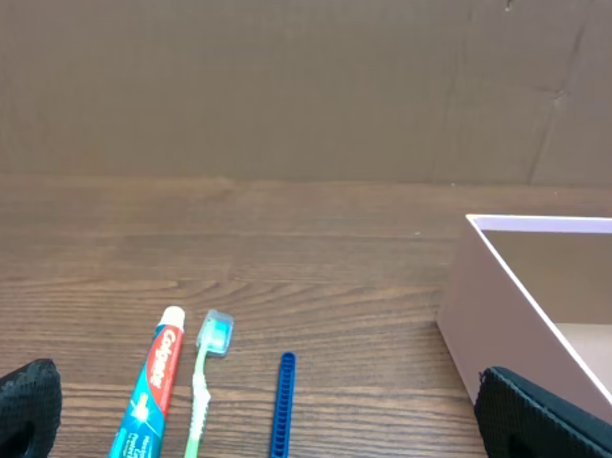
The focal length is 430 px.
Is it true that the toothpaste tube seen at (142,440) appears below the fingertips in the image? yes
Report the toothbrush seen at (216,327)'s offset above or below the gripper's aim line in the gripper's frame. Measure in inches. 5.6 in down
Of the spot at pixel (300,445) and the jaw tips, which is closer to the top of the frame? the jaw tips
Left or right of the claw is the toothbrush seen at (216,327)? left
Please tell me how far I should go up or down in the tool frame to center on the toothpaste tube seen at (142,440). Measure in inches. 5.8 in down
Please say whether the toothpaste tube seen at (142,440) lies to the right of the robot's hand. no
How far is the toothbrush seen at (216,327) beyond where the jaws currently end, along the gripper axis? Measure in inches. 7.7 in
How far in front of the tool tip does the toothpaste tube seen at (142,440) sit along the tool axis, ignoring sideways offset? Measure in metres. 0.098 m
